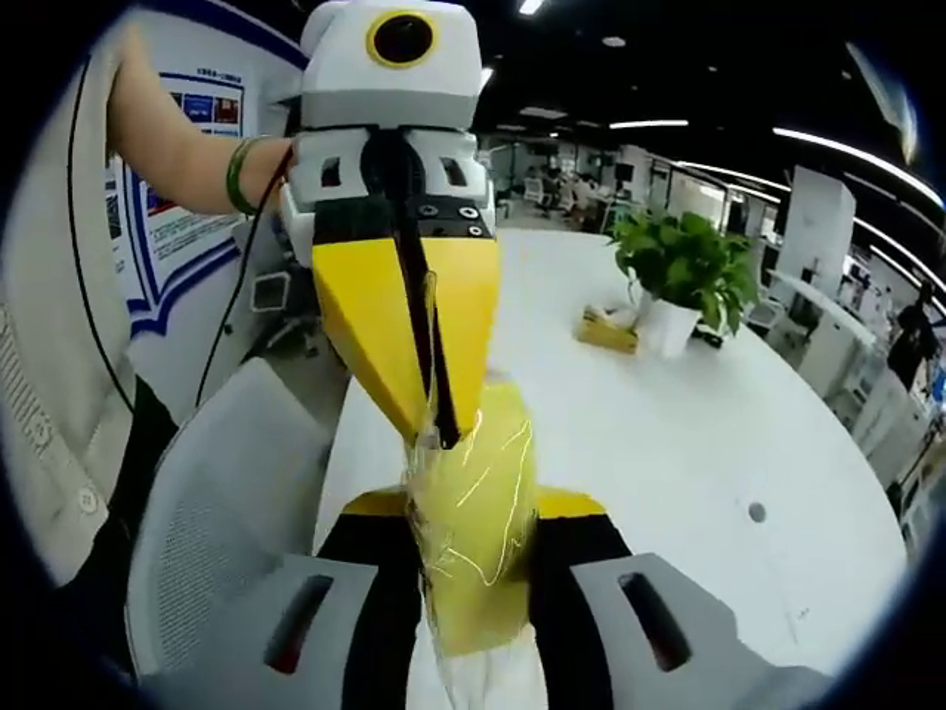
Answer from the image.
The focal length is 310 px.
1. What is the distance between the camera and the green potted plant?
Its depth is about 47.7 cm.
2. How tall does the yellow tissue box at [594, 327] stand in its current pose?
It's 6.1 cm tall.
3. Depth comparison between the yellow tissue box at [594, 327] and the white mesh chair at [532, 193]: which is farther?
The white mesh chair, by depth.
